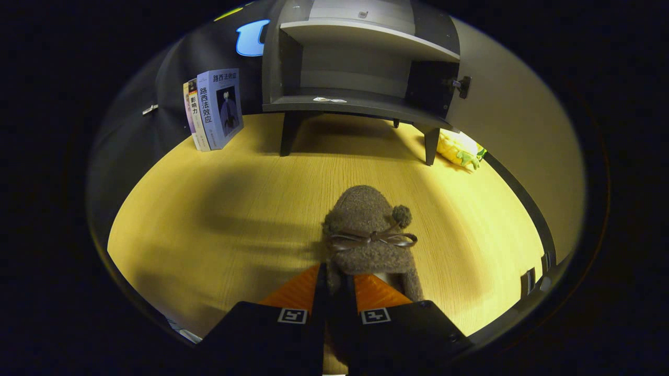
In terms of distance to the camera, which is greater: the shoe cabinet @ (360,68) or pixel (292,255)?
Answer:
the shoe cabinet @ (360,68)
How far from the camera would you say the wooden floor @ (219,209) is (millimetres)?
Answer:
220 mm
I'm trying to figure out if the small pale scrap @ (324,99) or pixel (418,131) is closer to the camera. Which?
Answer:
the small pale scrap @ (324,99)
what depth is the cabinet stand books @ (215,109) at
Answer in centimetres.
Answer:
28.8 cm
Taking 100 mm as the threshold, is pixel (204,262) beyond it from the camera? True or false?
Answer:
true
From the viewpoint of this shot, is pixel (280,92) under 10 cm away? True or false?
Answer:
false
